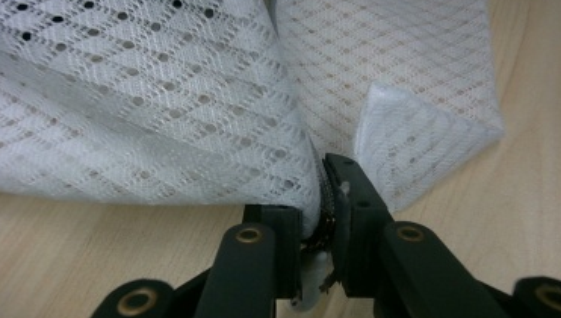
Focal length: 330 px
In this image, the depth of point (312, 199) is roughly 9cm.
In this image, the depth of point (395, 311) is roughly 7cm.
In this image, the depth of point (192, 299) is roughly 6cm.
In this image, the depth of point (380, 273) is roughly 7cm.
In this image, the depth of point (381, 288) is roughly 7cm.
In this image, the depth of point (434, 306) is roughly 5cm.
